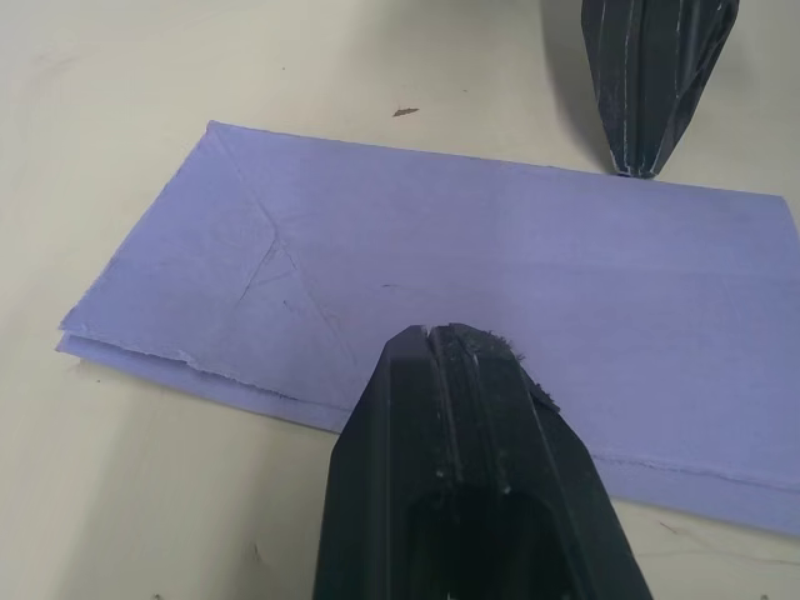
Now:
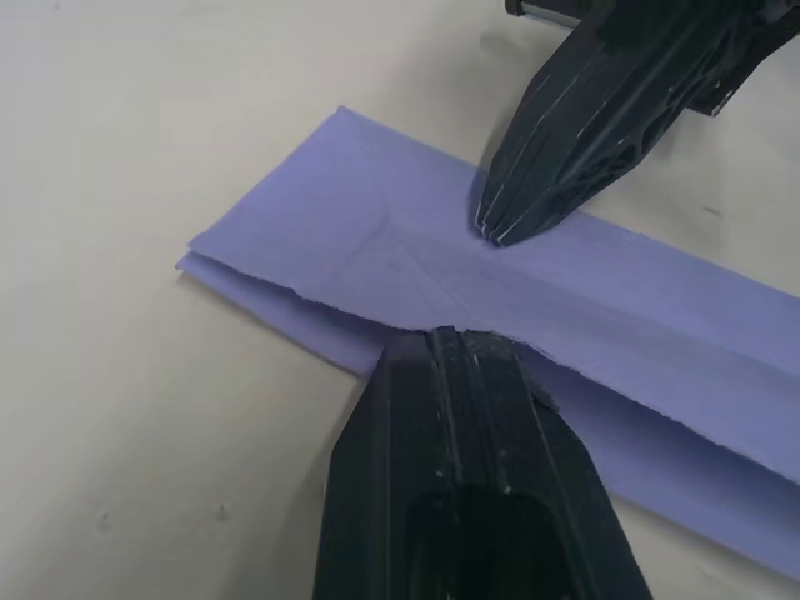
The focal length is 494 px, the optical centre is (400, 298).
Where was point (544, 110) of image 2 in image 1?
moved
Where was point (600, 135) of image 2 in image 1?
moved
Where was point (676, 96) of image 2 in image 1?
moved
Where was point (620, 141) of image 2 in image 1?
moved
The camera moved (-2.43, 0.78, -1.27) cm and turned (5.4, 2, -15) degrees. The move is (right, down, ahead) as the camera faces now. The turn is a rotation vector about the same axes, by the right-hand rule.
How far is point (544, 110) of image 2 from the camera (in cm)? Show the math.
Match in image 1: it moved, so can't triangulate
Estimated depth: about 11.2 cm
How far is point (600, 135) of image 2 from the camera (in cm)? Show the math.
Match in image 1: it moved, so can't triangulate
Estimated depth: about 10.4 cm
